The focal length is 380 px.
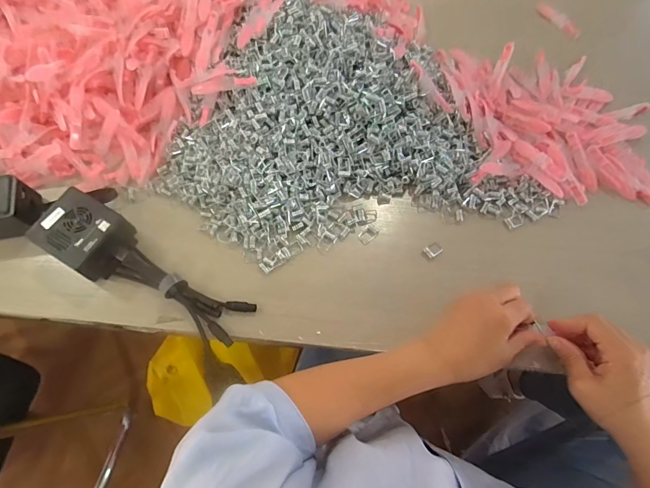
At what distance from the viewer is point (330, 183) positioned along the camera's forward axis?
458 millimetres

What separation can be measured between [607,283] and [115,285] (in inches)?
21.51

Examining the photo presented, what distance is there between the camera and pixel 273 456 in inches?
10.46

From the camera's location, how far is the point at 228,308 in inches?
15.89

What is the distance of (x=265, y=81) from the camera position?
0.47 metres

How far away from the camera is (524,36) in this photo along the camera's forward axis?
1.813ft

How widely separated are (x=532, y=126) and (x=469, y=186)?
0.376 feet

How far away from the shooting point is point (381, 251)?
1.450 ft

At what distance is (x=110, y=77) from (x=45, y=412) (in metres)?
0.95

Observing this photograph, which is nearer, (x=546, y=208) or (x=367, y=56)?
(x=546, y=208)

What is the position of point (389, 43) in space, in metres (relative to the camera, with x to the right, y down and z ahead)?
(0.082, -0.256, 0.519)

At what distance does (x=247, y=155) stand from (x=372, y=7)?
29.7 cm

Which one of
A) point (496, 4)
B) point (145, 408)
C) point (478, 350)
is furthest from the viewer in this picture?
point (145, 408)

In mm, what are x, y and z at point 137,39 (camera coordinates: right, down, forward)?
(-228, -246, 477)

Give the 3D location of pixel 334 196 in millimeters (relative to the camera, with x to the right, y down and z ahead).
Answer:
(11, -55, 461)

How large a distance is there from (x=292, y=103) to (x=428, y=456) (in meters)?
0.39

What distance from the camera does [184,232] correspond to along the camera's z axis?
0.45 meters

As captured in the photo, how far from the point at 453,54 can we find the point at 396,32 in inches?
3.29

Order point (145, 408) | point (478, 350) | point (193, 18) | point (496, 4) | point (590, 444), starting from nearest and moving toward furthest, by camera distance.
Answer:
point (478, 350) < point (590, 444) < point (193, 18) < point (496, 4) < point (145, 408)

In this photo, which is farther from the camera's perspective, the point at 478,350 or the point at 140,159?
the point at 140,159

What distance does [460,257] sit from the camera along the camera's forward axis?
1.437 ft

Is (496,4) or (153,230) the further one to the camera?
(496,4)

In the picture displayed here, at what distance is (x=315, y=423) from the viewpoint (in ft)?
1.05
